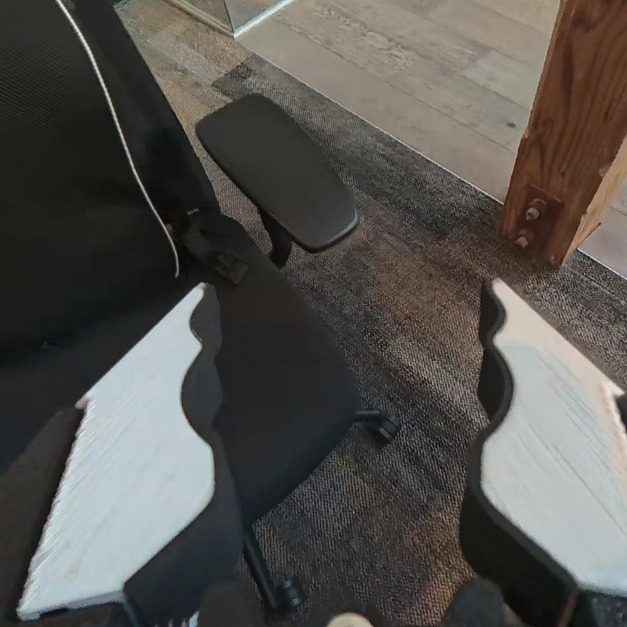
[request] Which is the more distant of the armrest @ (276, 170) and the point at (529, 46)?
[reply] the point at (529, 46)
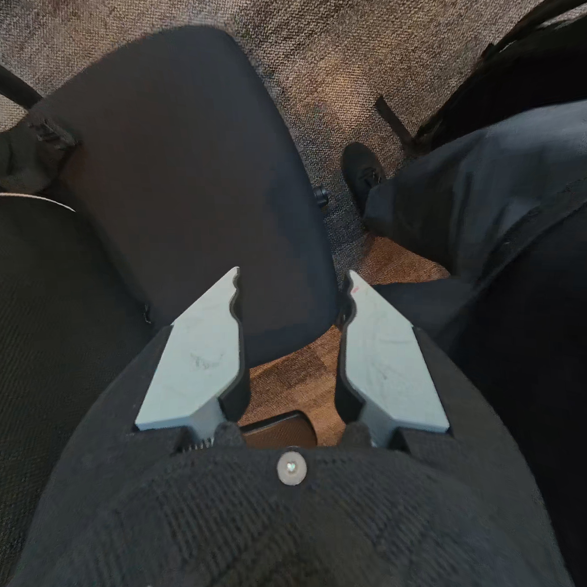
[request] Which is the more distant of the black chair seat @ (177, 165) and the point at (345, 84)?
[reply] the point at (345, 84)
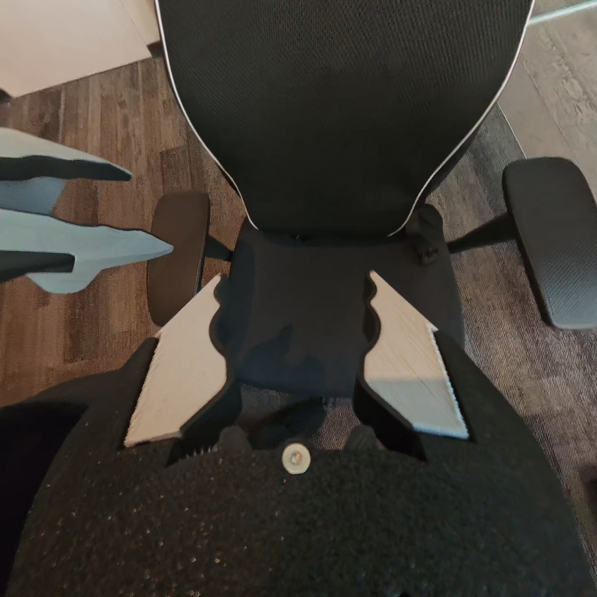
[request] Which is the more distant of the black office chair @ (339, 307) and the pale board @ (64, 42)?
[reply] the pale board
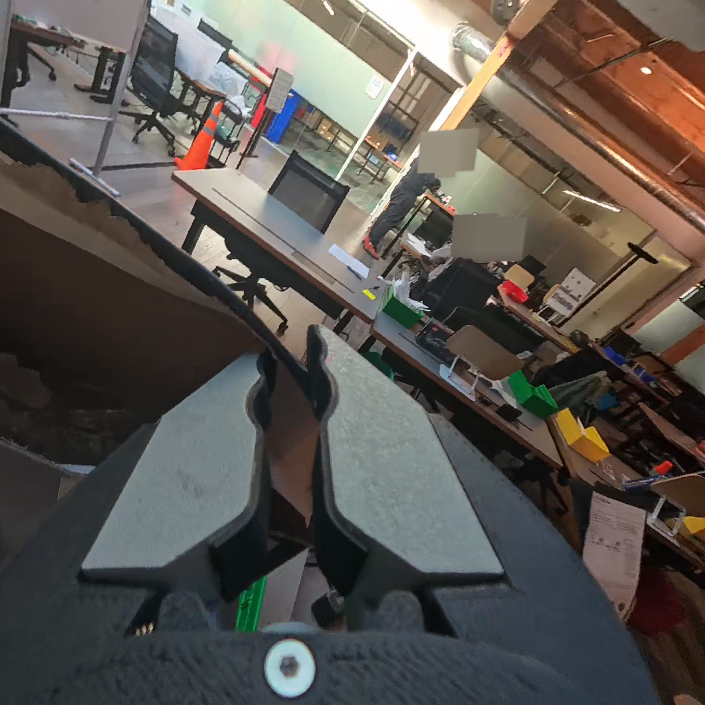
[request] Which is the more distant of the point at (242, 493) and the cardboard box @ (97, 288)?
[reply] the cardboard box @ (97, 288)
